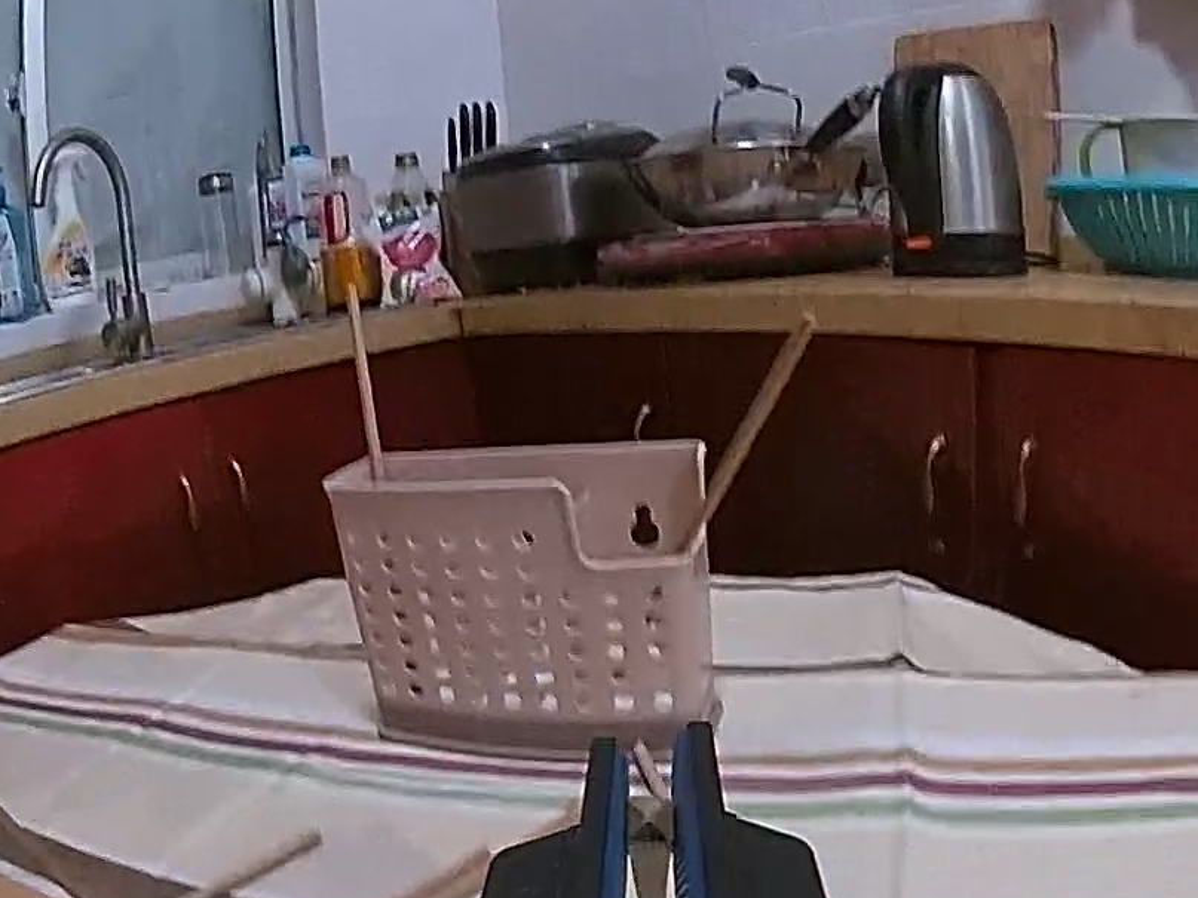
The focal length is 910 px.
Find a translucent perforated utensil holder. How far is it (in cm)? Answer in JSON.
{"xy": [530, 604], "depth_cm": 43.1}
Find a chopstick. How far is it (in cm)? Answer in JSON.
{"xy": [257, 867], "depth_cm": 37.9}
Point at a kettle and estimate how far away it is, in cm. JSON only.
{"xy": [950, 156], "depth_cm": 82.6}
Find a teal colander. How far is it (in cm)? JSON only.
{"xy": [1189, 230], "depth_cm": 79.0}
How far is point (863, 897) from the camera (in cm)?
33.3
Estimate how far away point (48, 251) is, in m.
1.262
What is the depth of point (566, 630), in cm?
43.2
